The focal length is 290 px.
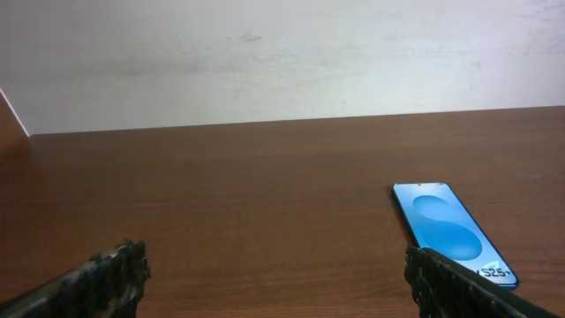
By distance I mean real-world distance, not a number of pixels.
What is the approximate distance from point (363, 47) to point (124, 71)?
474 millimetres

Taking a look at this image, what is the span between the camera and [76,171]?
0.487 metres

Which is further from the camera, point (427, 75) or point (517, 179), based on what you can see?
point (427, 75)

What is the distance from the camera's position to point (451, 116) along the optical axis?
1.955ft

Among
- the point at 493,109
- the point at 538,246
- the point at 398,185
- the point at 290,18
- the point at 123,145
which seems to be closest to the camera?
the point at 538,246

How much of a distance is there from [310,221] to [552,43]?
606 millimetres

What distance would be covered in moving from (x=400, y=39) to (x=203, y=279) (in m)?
0.530

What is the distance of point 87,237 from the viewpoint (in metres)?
0.350

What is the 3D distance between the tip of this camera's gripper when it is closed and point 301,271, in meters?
0.212

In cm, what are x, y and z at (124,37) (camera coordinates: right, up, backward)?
(-30.0, 23.1, -53.8)

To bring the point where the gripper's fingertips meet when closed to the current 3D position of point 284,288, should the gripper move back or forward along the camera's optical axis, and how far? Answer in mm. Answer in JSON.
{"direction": "forward", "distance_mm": 180}

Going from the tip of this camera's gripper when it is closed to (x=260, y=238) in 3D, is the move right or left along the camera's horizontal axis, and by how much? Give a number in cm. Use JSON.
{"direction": "left", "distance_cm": 2.5}

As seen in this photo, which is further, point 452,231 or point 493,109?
point 493,109

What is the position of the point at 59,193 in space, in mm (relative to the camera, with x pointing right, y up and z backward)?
(-344, -51, -435)

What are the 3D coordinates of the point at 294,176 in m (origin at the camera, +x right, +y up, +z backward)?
(0.017, -0.025, -0.439)

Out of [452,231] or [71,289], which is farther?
[452,231]

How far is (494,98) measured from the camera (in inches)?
23.90

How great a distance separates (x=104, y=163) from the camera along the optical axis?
50.6 centimetres

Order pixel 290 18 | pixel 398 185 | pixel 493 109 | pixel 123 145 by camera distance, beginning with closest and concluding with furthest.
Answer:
pixel 398 185 → pixel 290 18 → pixel 123 145 → pixel 493 109

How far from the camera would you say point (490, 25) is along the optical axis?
0.532m

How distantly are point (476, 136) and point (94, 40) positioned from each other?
0.732 metres

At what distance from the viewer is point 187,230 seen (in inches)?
13.81

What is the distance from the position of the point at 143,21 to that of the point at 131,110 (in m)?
0.188

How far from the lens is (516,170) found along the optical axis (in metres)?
0.419

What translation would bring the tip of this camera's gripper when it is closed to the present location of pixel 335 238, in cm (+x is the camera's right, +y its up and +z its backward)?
(6.1, -5.6, -23.0)

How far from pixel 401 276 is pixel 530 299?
0.351ft

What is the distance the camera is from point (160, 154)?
52.7 cm
